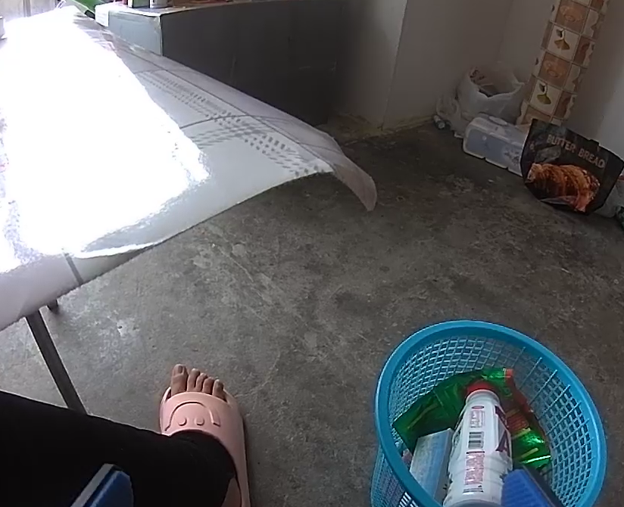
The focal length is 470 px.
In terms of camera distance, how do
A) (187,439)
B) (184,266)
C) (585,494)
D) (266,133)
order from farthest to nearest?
(184,266) → (187,439) → (585,494) → (266,133)

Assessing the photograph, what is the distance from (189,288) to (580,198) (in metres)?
0.992

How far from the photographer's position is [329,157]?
0.177m

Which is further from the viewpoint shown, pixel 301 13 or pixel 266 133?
pixel 301 13

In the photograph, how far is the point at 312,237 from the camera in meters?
0.921

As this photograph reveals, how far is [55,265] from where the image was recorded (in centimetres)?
12.3

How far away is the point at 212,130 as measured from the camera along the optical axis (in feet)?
0.605

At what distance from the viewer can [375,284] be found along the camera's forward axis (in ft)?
2.713

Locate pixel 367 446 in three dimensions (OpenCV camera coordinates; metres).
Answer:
(0.075, 0.254, 0.576)

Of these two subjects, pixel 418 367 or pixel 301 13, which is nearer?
pixel 418 367

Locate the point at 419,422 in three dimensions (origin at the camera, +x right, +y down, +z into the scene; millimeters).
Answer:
(128, 197, 515)

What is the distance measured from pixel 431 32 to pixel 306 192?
67.6 cm

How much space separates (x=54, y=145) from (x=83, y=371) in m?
0.552

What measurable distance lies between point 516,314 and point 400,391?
1.448ft

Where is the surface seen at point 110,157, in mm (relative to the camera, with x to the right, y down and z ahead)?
(-78, -41, 169)

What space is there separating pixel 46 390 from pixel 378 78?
3.791 ft

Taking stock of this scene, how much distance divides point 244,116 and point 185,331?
0.568 meters

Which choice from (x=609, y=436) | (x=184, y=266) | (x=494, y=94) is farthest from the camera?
(x=494, y=94)

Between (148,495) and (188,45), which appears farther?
(188,45)

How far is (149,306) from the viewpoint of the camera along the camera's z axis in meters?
0.741

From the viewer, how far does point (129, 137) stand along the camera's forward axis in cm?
18.1

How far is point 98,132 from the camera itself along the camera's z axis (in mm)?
187

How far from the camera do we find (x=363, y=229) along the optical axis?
0.956 metres
